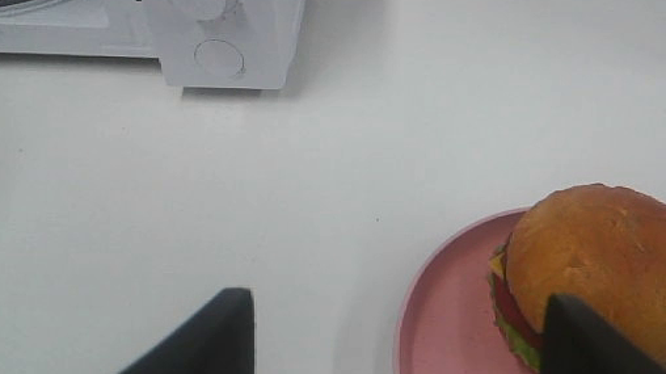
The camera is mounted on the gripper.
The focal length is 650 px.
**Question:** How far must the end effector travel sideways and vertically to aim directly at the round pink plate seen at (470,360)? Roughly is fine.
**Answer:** Move 2 inches to the right and 6 inches down to align with the round pink plate.

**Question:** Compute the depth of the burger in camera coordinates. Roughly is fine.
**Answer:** 11 inches or so.

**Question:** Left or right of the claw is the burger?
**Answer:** For the burger, it's right.

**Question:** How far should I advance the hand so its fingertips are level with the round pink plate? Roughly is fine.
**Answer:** It's 8 inches.

